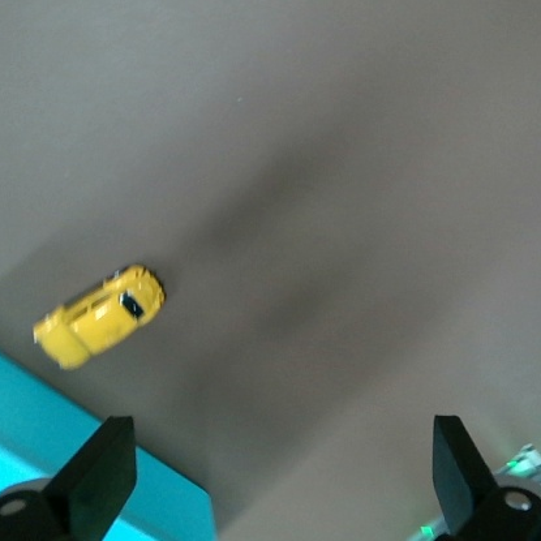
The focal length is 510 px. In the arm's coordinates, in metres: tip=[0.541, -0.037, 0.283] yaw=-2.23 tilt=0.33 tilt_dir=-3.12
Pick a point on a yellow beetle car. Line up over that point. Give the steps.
Yellow beetle car: at (85, 326)
Going straight down, the gripper lands at: (232, 198)
Error right in the picture ≈ -0.123 m
Error up in the picture ≈ -0.086 m
Picture right, in the arm's axes = (cos(yaw), sin(yaw)) = (cos(-2.23), sin(-2.23)) = (-0.612, -0.790)
Picture up, in the arm's axes = (-sin(yaw), cos(yaw)) = (0.790, -0.612)
Move = error right × picture right + error up × picture up = -0.123 × (-0.612, -0.790) + (-0.086) × (0.790, -0.612) = (0.007, 0.150) m
Target = tip + move = (0.541, -0.037) + (0.007, 0.150) = (0.548, 0.113) m
Distance to move = √(0.007² + 0.150²) = 0.150 m
Lined up before moving (within 0.02 m)? 0.150 ≥ 0.02, so no
